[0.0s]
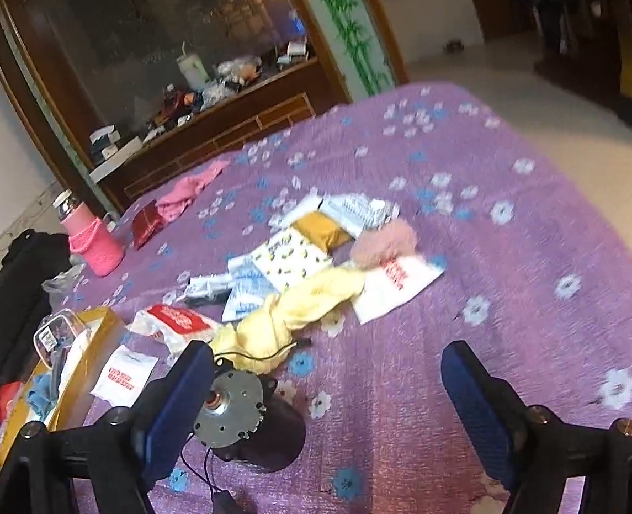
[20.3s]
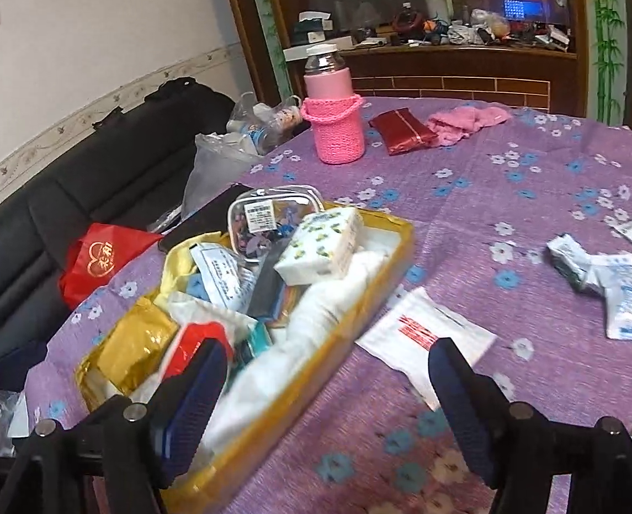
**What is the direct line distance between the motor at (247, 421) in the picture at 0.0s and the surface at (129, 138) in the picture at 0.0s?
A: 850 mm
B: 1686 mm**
B: 1686 mm

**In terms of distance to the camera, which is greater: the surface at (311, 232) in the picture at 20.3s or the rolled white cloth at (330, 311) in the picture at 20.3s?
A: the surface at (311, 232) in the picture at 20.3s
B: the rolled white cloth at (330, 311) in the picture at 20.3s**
A: the surface at (311, 232) in the picture at 20.3s

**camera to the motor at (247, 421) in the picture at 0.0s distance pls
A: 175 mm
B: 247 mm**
A: 175 mm

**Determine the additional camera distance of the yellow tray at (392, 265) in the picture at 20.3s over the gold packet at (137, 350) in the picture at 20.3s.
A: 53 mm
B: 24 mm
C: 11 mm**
A: 53 mm

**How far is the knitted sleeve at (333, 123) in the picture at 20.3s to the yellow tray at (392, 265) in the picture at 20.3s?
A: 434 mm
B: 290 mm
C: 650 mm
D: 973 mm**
B: 290 mm

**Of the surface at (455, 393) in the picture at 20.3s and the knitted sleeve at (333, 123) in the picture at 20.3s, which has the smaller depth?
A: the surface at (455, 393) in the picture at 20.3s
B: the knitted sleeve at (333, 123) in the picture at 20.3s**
A: the surface at (455, 393) in the picture at 20.3s

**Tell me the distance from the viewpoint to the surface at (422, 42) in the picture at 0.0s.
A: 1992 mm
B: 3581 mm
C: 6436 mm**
B: 3581 mm

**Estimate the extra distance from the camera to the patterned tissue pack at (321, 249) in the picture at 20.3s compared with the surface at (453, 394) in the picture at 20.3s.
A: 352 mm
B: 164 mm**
B: 164 mm

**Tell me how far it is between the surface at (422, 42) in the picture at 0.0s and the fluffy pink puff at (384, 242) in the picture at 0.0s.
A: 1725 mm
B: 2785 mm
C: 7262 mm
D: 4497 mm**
D: 4497 mm

